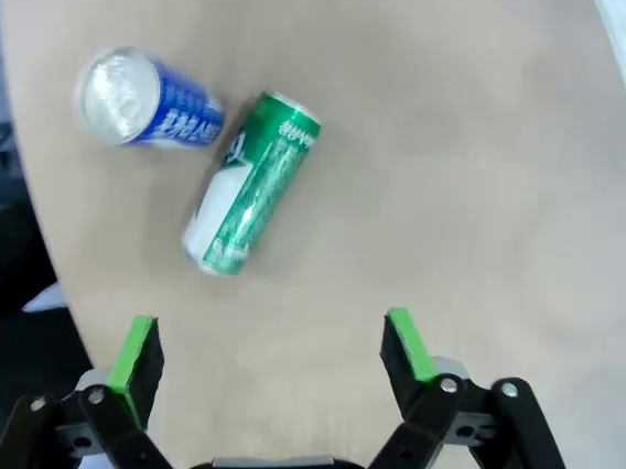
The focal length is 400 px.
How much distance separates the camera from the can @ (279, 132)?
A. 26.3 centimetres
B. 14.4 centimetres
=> A
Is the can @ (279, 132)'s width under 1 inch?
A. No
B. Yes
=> A
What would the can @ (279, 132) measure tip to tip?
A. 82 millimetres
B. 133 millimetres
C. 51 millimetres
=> B
